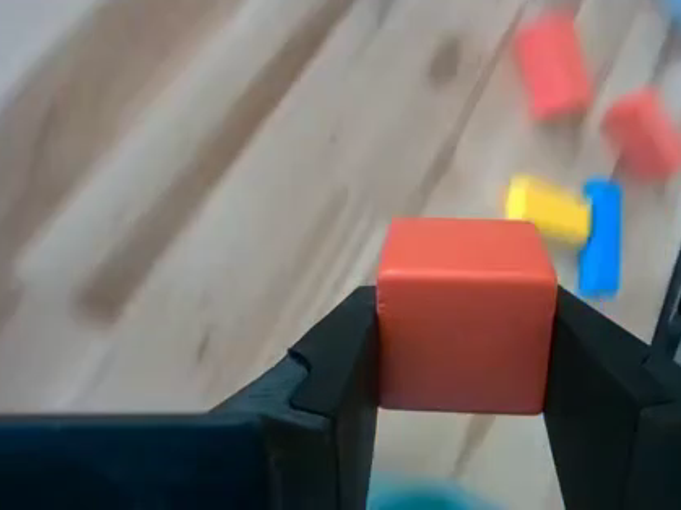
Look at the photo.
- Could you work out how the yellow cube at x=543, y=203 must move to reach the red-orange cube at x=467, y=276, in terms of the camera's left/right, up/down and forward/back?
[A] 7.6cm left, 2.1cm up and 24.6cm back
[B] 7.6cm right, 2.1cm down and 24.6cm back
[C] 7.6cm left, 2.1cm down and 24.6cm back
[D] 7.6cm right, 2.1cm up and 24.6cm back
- [C] 7.6cm left, 2.1cm down and 24.6cm back
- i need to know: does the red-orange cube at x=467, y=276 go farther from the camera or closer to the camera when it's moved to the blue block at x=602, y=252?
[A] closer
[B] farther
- [B] farther
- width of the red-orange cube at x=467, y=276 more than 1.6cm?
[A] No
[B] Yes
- [B] Yes
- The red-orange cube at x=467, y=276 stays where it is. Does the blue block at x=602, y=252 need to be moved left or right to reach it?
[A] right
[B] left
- [B] left
